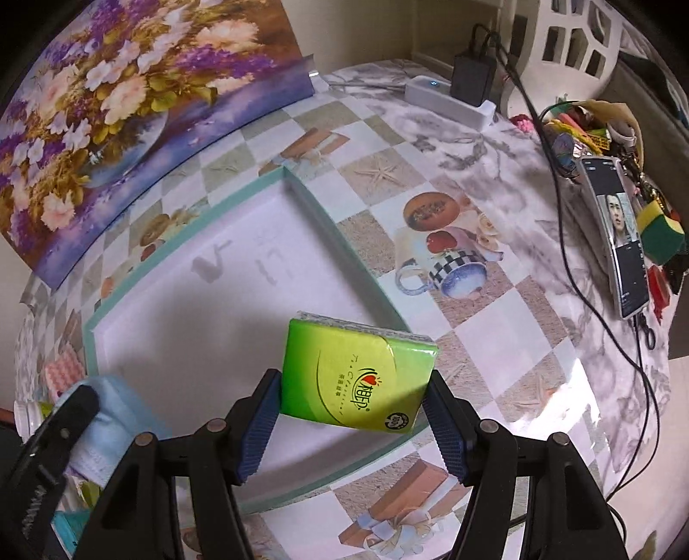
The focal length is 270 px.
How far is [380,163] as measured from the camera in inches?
9.29

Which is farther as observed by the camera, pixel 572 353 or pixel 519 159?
pixel 519 159

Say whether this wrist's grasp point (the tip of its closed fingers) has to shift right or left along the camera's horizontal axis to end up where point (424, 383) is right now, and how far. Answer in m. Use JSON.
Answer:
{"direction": "right", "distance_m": 0.031}

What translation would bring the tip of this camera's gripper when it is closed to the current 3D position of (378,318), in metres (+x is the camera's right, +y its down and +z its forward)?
(0.020, -0.026, 0.055)

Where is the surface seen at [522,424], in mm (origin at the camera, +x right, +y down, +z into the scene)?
(130, 91, 152)

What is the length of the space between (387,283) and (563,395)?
0.177 metres

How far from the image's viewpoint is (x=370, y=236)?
211mm

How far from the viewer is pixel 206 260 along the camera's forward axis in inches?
8.66

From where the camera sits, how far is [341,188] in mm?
230

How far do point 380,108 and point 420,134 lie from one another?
2.84 inches

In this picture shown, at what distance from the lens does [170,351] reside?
0.643 feet

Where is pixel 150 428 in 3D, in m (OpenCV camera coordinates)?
(-0.186, 0.118, 0.175)

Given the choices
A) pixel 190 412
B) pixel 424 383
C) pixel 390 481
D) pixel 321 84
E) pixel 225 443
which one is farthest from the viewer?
pixel 321 84

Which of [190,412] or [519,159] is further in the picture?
[519,159]

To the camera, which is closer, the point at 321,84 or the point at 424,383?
the point at 424,383

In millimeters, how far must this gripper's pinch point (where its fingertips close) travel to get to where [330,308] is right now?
73

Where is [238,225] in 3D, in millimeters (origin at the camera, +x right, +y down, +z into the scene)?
(-105, -73, 228)

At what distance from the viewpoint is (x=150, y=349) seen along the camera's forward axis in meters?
0.199

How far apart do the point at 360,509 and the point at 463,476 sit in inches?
5.12

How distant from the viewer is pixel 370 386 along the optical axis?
10.5 cm

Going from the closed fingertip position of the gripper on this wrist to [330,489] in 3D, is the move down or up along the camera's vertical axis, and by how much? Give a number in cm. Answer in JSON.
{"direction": "down", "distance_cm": 9.6}

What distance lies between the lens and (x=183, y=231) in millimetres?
203

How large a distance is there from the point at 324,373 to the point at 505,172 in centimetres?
27.0

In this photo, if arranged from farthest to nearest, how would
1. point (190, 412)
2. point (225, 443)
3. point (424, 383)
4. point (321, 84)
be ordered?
point (321, 84) → point (190, 412) → point (424, 383) → point (225, 443)

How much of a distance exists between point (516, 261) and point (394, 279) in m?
0.110

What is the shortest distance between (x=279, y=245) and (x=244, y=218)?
0.176ft

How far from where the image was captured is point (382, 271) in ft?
0.657
